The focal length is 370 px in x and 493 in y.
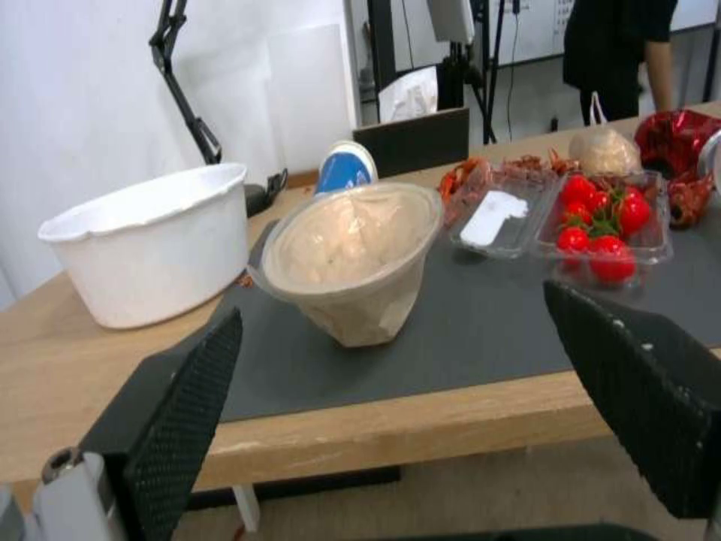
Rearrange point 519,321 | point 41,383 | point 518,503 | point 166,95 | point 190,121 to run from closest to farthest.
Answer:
point 519,321 → point 41,383 → point 190,121 → point 166,95 → point 518,503

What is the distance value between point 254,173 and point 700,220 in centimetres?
76.9

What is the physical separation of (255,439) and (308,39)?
2.088ft

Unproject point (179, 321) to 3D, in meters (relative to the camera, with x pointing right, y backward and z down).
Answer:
(-0.194, -0.396, 0.039)

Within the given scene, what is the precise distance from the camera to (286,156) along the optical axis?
2.626 feet

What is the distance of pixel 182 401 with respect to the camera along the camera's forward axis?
8.5 centimetres

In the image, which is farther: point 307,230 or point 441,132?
point 441,132

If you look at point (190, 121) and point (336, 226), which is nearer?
point (336, 226)

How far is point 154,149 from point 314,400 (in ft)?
2.518

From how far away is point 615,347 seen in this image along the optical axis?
0.085m

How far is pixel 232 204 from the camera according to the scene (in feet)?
1.383

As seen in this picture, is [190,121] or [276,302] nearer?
[276,302]

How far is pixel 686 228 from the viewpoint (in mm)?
357

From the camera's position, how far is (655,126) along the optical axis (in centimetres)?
49.9

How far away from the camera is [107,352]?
0.370 m

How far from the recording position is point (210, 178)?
53.3cm

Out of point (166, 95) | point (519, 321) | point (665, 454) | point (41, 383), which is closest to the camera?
point (665, 454)

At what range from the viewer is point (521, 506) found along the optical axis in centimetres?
99.1

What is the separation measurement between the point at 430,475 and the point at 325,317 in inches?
38.53

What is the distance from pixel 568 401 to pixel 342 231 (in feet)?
0.785

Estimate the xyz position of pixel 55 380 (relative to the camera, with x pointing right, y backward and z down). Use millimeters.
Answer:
(-289, -346, 76)

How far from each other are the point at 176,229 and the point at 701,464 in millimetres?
393

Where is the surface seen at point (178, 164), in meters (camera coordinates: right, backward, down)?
(-0.415, -0.841, -0.189)
